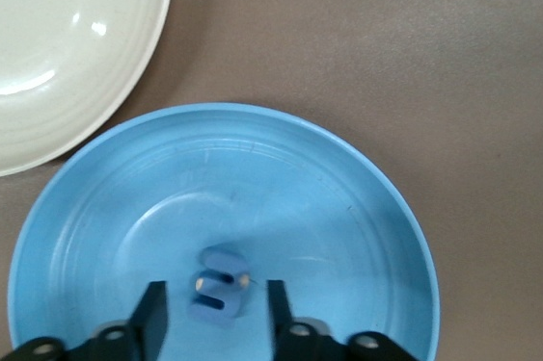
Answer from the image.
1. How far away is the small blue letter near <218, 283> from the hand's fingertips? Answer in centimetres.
1.9 cm.
